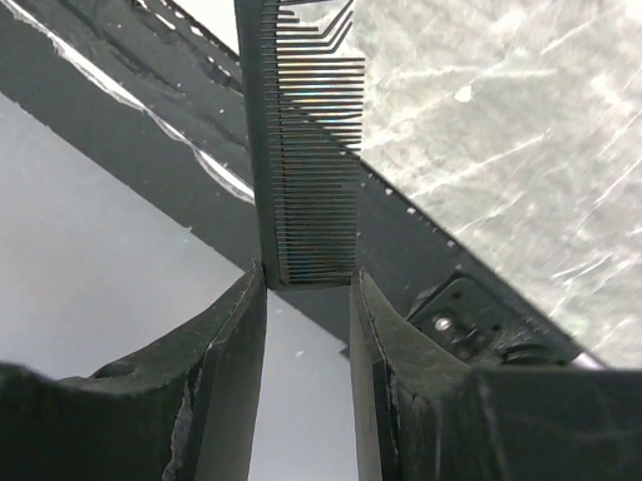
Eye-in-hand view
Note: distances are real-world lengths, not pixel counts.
the point at (222, 62) ↔ the point at (5, 173) distance = 179 millimetres
line length the point at (527, 373) to the point at (225, 403) = 63 millimetres
the point at (527, 373) observed depth = 34 millimetres
viewer distance to the point at (5, 173) = 347 millimetres
distance the point at (416, 114) to the point at (49, 30) = 238 millimetres
